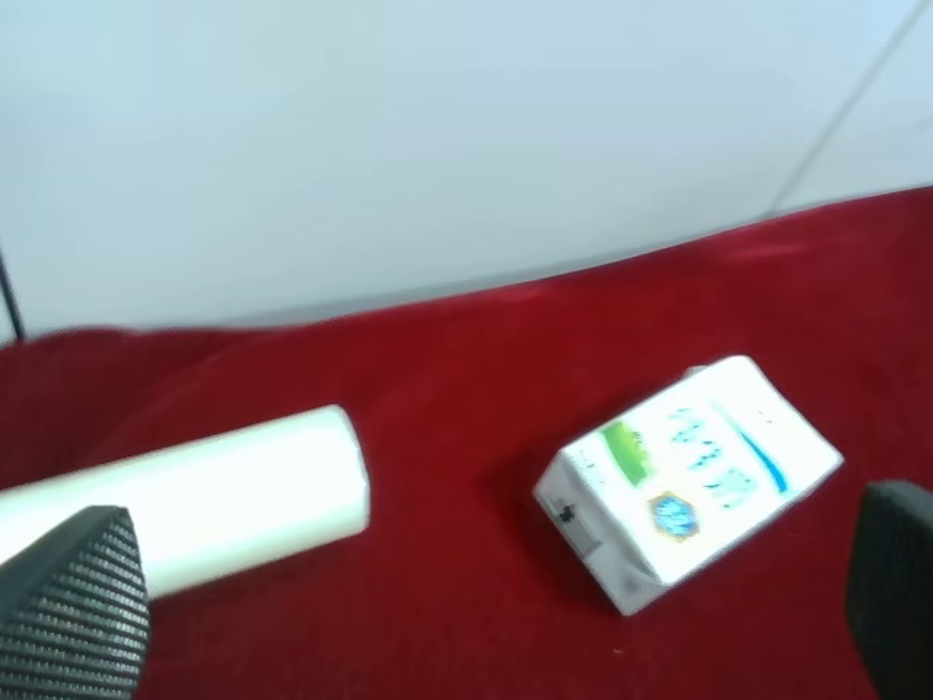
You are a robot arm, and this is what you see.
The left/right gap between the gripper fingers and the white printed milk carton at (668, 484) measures 7.5 cm to the right.
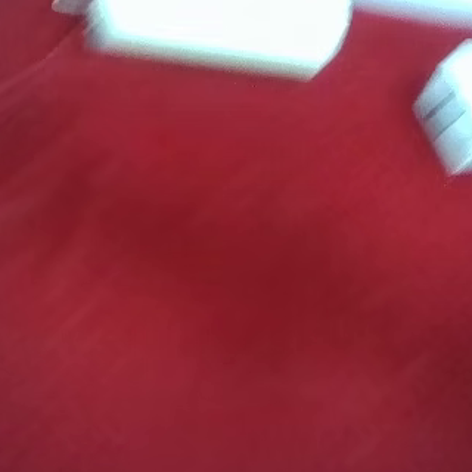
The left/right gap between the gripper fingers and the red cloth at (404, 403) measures 9.2 cm to the right.
